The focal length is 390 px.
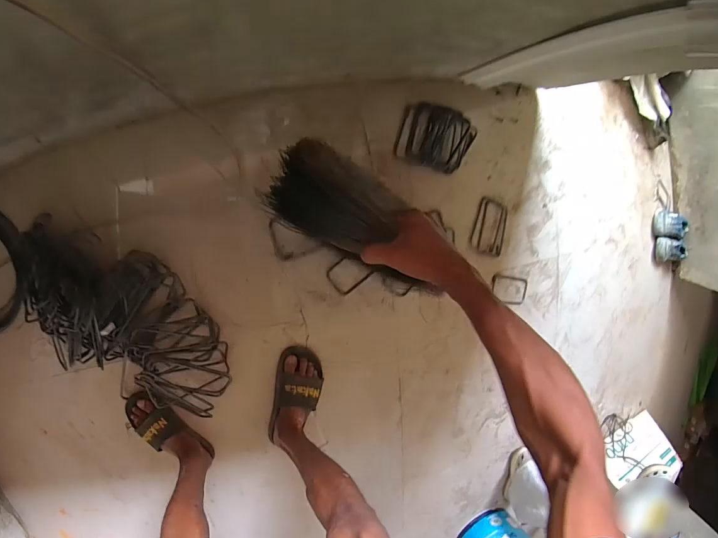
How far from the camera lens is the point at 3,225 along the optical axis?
60.4cm

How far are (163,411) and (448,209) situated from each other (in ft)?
2.751

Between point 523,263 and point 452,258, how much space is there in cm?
77.3

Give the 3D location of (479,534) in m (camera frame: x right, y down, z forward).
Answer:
(0.536, 0.984, 1.201)

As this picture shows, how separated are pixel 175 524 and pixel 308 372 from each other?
0.462 metres

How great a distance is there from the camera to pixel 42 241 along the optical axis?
23.49 inches

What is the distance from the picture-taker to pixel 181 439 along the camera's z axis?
2.524 ft

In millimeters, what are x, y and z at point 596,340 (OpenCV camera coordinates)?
(943, 231, 1289)

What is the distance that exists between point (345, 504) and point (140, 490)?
2.244ft

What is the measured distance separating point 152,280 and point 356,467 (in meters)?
0.775

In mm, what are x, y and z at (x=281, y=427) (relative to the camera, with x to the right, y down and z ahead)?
(-169, 360, 818)

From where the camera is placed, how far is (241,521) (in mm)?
918

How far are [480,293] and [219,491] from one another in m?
0.927

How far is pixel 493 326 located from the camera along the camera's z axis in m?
0.373

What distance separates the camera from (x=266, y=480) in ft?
2.965

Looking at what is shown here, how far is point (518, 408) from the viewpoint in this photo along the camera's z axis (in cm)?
34.0

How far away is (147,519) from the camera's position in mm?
845

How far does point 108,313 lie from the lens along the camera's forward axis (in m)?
0.704
